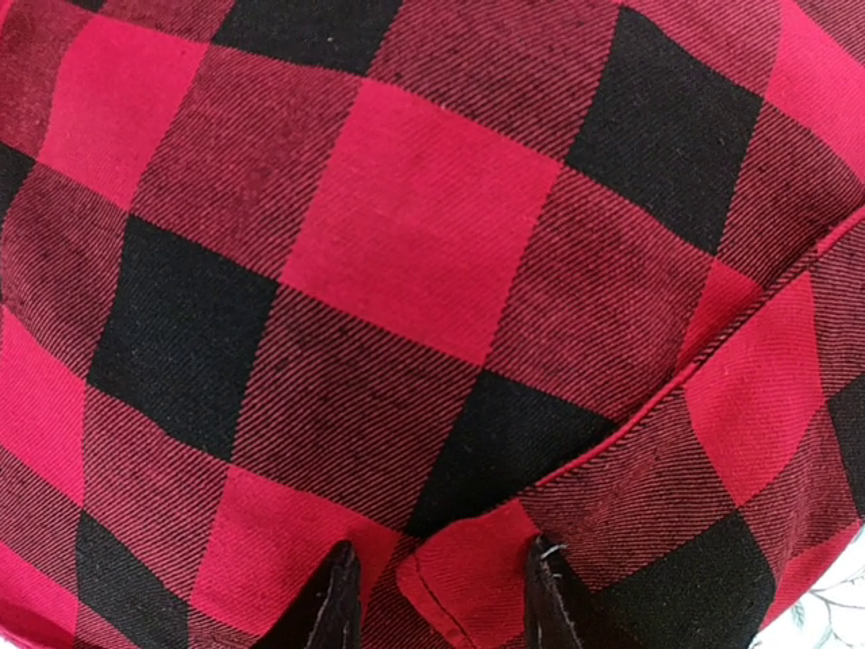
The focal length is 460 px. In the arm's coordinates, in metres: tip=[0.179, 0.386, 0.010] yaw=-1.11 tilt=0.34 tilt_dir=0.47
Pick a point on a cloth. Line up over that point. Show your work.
Cloth: at (434, 284)
Spot straight below the gripper: (440, 558)
Error right in the picture ≈ 0.001 m
Error up in the picture ≈ 0.060 m
Picture right, in the arm's axes = (cos(yaw), sin(yaw)) = (cos(-1.11), sin(-1.11)) = (0.445, -0.896)
Picture up, in the arm's axes = (-sin(yaw), cos(yaw)) = (0.896, 0.445)
Move = error right · picture right + error up · picture up = 0.001 · (0.445, -0.896) + 0.060 · (0.896, 0.445) = (0.054, 0.026) m
Goal = tip + move = (0.179, 0.386) + (0.054, 0.026) = (0.233, 0.412) m
Distance to move = √(0.054² + 0.026²) = 0.060 m
Lined up already (within 0.02 m)? 0.060 ≥ 0.02, so no
